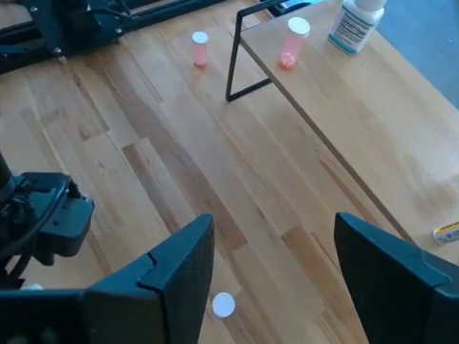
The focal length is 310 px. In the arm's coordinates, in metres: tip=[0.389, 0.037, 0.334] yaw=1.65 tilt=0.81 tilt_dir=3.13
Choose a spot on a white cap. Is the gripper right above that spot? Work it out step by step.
White cap: pixel (297, 23)
Going straight down, the gripper lands at: (232, 296)
Gap right in the image ≈ 0.063 m
Gap up in the image ≈ 0.305 m
Image right, in the arm's axes = (cos(yaw), sin(yaw)) = (cos(1.65), sin(1.65)) = (-0.079, 0.997)
Image up, in the arm's axes = (-sin(yaw), cos(yaw)) = (-0.997, -0.079)
Move = gap right × image right + gap up × image up = 0.063 × (-0.079, 0.997) + 0.305 × (-0.997, -0.079) = (-0.309, 0.039) m
Target = tip + move = (0.389, 0.037) + (-0.309, 0.039) = (0.080, 0.076) m
Distance to move = √((-0.309)² + 0.039²) = 0.311 m
Lined up (within 0.02 m)? 0.311 ≥ 0.02, so no
